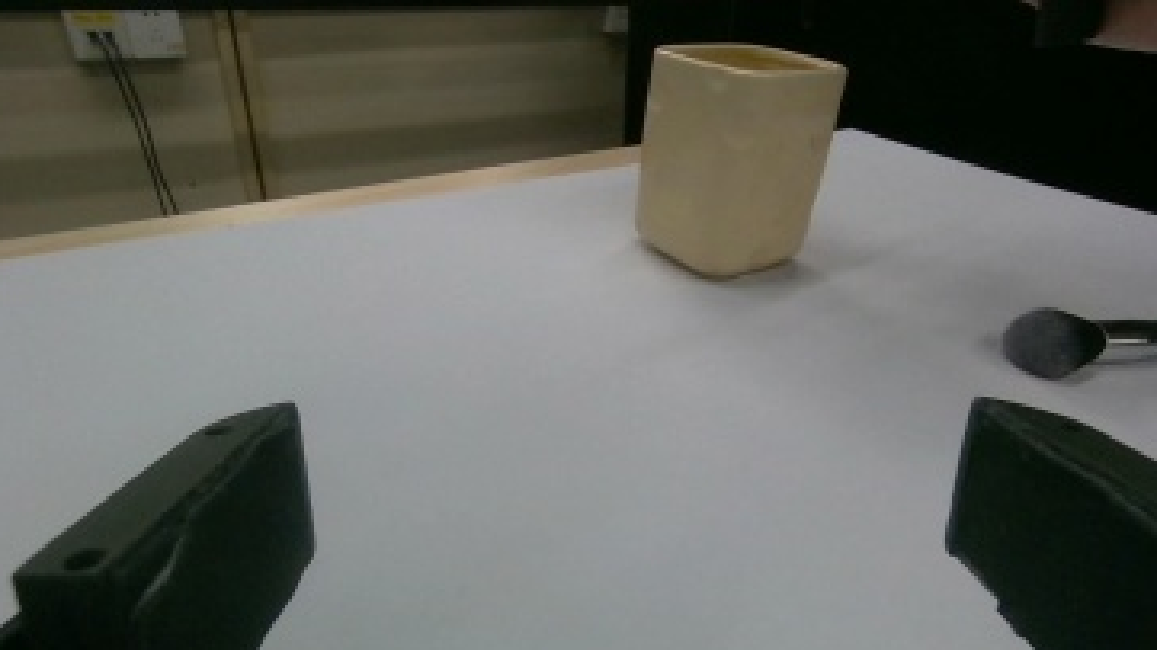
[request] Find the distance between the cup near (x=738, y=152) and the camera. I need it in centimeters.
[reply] Looks like 34.1 cm.
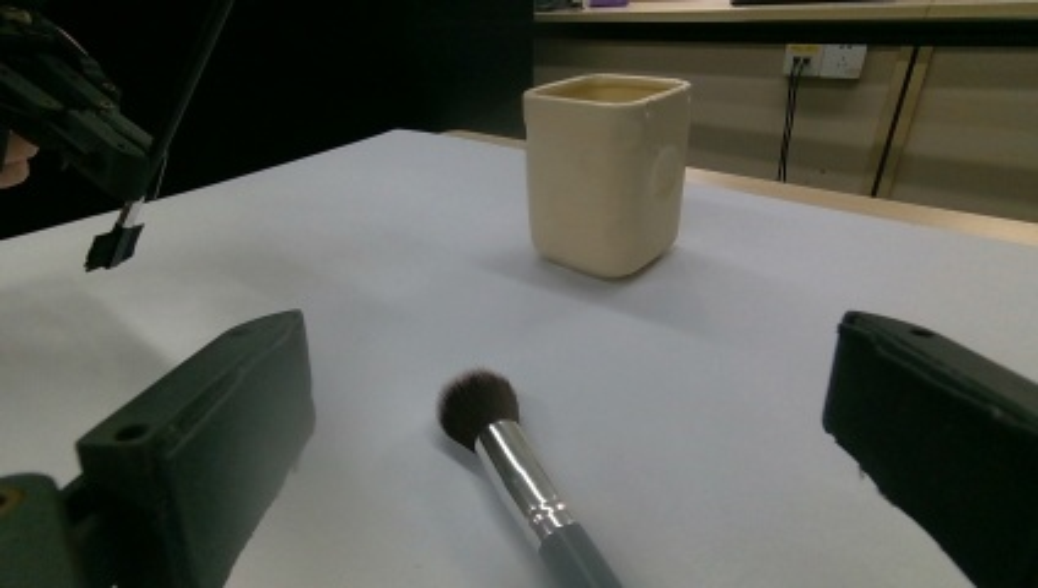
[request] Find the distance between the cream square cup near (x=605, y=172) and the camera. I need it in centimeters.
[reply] Looks like 29.3 cm.
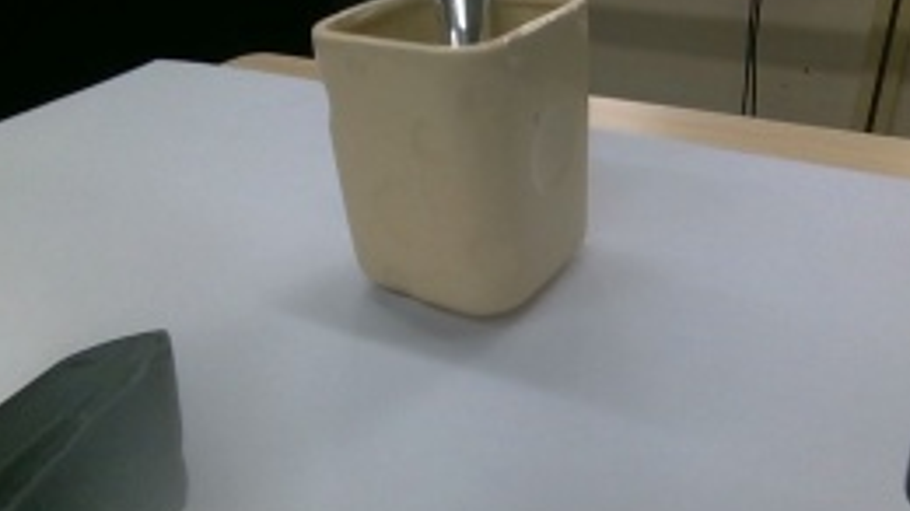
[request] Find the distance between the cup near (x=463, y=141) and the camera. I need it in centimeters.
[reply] Looks like 25.1 cm.
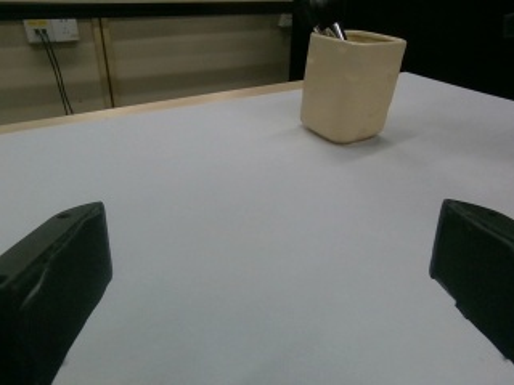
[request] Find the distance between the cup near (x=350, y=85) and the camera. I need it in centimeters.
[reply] Looks like 35.3 cm.
